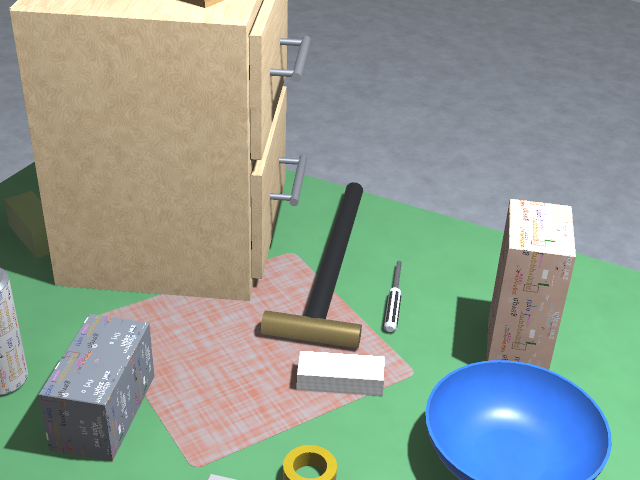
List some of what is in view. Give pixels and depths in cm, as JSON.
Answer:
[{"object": "block", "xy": [340, 373], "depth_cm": 94.4}]

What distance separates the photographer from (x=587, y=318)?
1070mm

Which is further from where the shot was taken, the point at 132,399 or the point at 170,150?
the point at 170,150

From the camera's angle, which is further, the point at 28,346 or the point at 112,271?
the point at 112,271

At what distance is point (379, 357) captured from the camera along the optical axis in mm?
967

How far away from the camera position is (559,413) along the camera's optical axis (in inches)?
35.85

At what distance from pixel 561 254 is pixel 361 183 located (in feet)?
6.290

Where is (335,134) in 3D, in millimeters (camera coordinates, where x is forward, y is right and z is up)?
(3049, 52, 355)

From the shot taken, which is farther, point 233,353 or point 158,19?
point 233,353

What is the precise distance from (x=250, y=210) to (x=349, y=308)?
169mm

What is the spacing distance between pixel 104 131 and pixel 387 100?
2396mm

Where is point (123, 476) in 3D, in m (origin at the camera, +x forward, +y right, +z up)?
(0.852, -0.185, -0.222)

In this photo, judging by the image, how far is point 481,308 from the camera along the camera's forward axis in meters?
1.079

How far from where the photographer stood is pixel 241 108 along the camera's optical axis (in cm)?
93.3

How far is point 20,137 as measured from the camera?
2.959 metres

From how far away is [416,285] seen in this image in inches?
43.80

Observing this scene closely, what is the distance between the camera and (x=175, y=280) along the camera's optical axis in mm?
1067

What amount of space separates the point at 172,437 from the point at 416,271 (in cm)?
39.3
